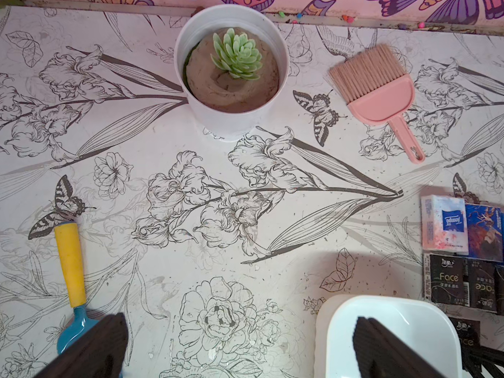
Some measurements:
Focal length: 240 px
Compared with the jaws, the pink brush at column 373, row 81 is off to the right.
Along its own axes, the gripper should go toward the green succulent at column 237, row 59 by 0.7 cm left and 8.9 cm up.
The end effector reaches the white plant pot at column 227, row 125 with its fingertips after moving 2.0 cm left, 2.1 cm up and 23.9 cm forward.
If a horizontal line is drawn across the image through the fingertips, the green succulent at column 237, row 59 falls above it.
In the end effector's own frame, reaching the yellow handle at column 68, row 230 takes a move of 22.9 cm left, 9.7 cm down and 20.1 cm forward.
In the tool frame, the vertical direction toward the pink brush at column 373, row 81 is up.
